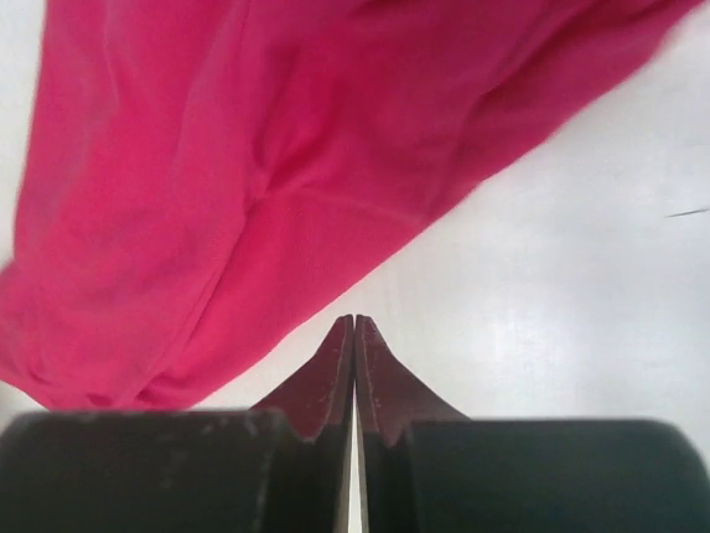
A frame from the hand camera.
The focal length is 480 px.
I want to know how far pixel (214,179) is from the cloth at pixel (234,151). (Unit: centimeters) A rough figure will do.
2 cm
Is pixel (24,465) or the cloth at pixel (234,151) the nearer one?
[A] the cloth at pixel (234,151)
[B] pixel (24,465)
B
How long would a straight line from pixel (9,162) to pixel (605,48) be?
[A] 32 cm
[B] 15 cm
[C] 65 cm
A
From where the camera is, is pixel (605,48) the more distant one compared to pixel (214,179)?
[A] No
[B] Yes
A
